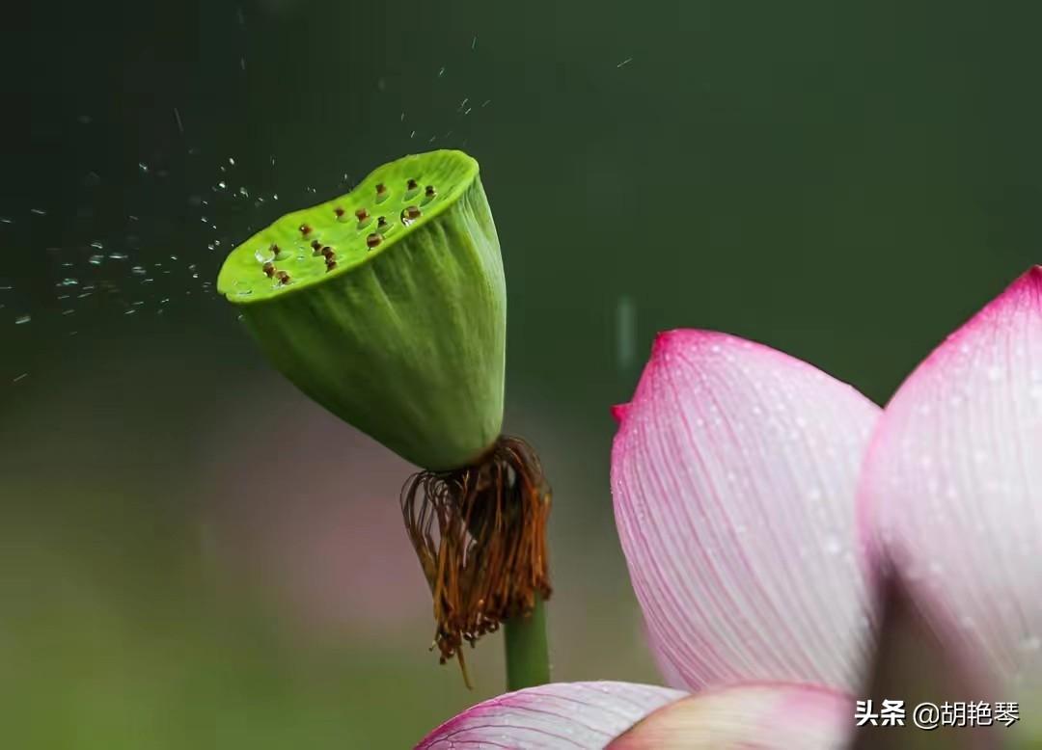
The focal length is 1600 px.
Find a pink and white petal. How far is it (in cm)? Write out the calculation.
Position in the image: (743, 512)
Edges: (712, 334), (774, 677)
Apparent size = √((774 - 712)² + (677 - 334)²) = 349 px
True size ≈ 6.9 cm
Distance = focal length · true size / apparent size = 1600 · 6.9 / 349 = 31.6 cm
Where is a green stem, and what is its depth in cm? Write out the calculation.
Position in the image: (528, 649)
Edges: (524, 686), (536, 594)
Apparent size = √((536 - 524)² + (686 - 594)²) = 93 px
True size ≈ 2.3 cm
Distance = focal length · true size / apparent size = 1600 · 2.3 / 93 = 39.6 cm
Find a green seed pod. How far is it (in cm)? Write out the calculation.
Position in the image: (413, 367)
Edges: (346, 197), (508, 618)
Apparent size = √((508 - 346)² + (618 - 197)²) = 451 px
True size ≈ 11.1 cm
Distance = focal length · true size / apparent size = 1600 · 11.1 / 451 = 39.4 cm
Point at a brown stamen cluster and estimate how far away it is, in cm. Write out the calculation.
Position in the image: (480, 543)
Edges: (468, 684), (502, 437)
Apparent size = √((502 - 468)² + (684 - 437)²) = 249 px
True size ≈ 6.6 cm
Distance = focal length · true size / apparent size = 1600 · 6.6 / 249 = 42.4 cm
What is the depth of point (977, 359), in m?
0.31
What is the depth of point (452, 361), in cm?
38.1
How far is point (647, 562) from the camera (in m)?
0.32
